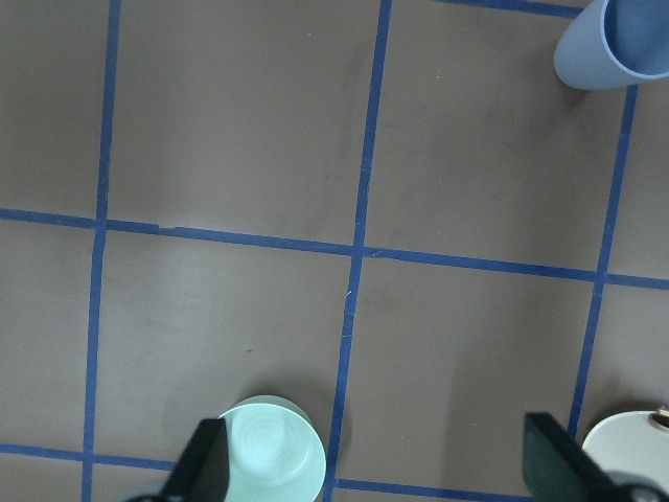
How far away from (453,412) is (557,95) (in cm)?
31.6

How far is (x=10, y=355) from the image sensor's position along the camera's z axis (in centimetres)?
47.1

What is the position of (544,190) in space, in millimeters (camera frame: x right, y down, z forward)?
(194, -56, 454)

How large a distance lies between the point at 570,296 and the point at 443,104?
0.22 meters

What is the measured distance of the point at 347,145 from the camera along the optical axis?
448 mm

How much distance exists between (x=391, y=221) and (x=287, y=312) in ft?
0.43

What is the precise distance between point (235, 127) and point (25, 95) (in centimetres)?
19.4

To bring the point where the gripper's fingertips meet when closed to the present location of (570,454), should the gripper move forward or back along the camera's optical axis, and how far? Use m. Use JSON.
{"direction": "back", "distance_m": 0.041}

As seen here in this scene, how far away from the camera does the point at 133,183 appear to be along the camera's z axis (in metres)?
0.45

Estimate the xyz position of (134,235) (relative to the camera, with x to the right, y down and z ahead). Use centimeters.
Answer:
(-19.0, -1.4, 45.7)

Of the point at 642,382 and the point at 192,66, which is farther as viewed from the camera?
the point at 642,382

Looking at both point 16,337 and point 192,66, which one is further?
point 16,337

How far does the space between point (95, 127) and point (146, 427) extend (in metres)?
0.29

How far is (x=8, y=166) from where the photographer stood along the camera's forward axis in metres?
0.45

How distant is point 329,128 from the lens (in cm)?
44.6

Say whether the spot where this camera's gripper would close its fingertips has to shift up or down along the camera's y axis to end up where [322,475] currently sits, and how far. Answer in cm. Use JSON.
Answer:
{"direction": "down", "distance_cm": 15.1}

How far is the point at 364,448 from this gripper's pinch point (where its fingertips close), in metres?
0.35

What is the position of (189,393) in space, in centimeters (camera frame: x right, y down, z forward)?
(-14.4, 14.0, 47.7)

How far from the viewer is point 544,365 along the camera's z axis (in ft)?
1.56

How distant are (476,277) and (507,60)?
0.20 meters

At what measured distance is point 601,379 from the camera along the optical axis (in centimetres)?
47.7

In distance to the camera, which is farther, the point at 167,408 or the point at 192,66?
the point at 167,408

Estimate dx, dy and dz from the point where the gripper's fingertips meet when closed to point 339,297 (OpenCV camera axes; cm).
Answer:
(-0.9, -1.3, 30.5)

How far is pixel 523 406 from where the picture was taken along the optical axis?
0.48 meters

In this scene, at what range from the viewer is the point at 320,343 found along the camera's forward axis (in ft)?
1.55
